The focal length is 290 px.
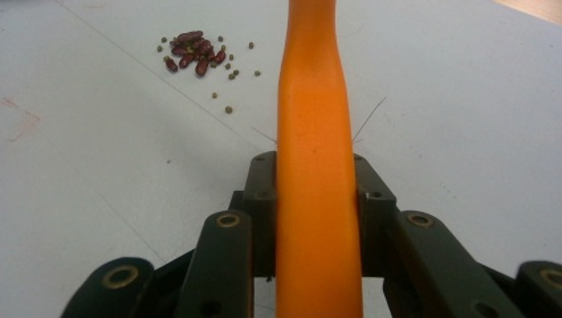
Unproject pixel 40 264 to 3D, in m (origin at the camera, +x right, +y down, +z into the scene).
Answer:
(-0.137, 0.060, 0.163)

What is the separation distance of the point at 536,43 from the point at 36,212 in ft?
1.41

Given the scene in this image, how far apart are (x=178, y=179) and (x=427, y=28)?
0.27 meters

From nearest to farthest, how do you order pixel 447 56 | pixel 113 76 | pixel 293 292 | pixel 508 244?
pixel 293 292 < pixel 508 244 < pixel 113 76 < pixel 447 56

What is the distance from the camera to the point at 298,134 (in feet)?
0.30

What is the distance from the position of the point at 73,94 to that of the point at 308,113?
0.719ft

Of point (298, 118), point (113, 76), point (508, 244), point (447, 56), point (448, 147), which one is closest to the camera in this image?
point (298, 118)

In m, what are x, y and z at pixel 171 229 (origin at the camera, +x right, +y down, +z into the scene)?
(-0.066, 0.043, 0.175)

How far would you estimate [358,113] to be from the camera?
22.4 cm

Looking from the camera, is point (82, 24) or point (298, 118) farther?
point (82, 24)

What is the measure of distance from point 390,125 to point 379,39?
100mm

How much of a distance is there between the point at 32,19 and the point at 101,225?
0.764 ft

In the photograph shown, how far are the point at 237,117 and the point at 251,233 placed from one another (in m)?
0.16

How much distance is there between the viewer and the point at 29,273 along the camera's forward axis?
6.34 inches

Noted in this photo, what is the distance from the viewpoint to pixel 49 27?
0.869 ft

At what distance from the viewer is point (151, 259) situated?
16.6 centimetres

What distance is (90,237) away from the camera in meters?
0.17

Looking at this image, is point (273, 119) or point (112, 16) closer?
point (273, 119)

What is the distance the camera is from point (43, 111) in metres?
0.22

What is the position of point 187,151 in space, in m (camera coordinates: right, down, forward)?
(-0.065, -0.005, 0.202)

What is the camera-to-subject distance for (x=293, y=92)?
101 mm

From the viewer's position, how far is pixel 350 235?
0.08 m

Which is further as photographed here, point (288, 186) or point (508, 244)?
point (508, 244)
